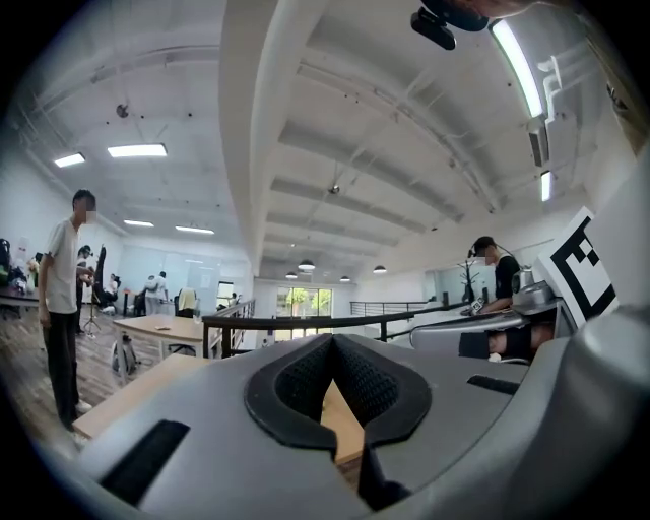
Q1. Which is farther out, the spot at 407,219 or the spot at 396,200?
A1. spot at 407,219

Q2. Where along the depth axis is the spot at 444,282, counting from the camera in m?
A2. 5.1

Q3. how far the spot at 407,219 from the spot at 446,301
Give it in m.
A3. 3.0

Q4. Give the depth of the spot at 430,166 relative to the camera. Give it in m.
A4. 2.4

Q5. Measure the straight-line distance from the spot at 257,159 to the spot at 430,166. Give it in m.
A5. 3.1

